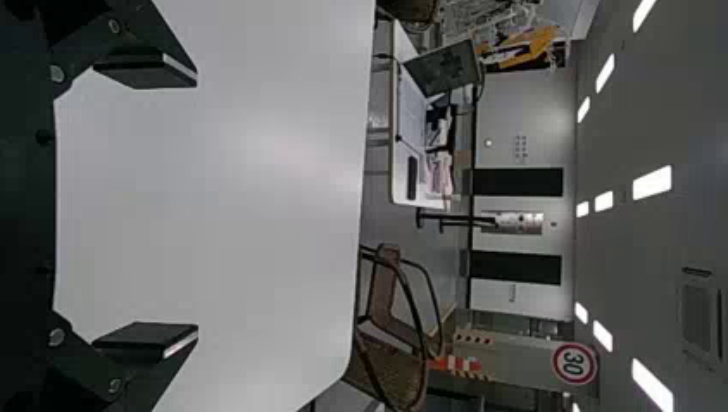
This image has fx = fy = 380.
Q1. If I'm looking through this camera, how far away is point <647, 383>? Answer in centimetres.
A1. It's 436.6 centimetres away.

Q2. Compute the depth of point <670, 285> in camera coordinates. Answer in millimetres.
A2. Close to 3953 millimetres.

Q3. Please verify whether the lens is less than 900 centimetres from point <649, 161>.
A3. yes

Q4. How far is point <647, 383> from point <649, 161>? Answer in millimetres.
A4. I get 2711 millimetres.

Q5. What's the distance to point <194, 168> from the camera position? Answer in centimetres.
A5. About 30.7 centimetres from the camera.

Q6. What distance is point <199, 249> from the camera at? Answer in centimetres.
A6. Point <199, 249> sits about 31.4 centimetres away.

